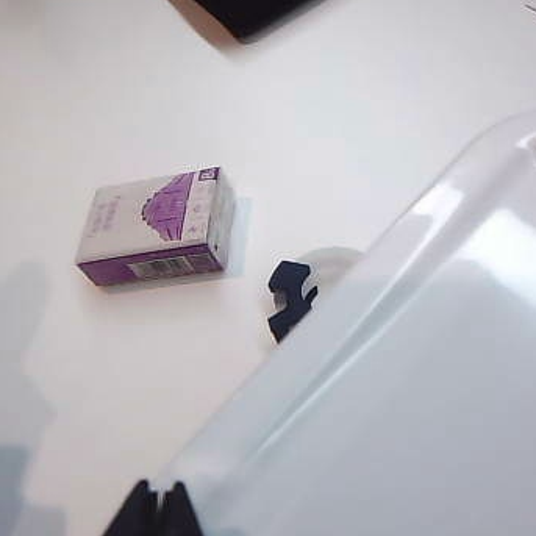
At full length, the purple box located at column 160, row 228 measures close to 8 cm.
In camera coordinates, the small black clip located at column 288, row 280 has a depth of 32 cm.
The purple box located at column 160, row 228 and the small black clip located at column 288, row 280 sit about 7 cm from each other.
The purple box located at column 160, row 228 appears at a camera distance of 35 cm.
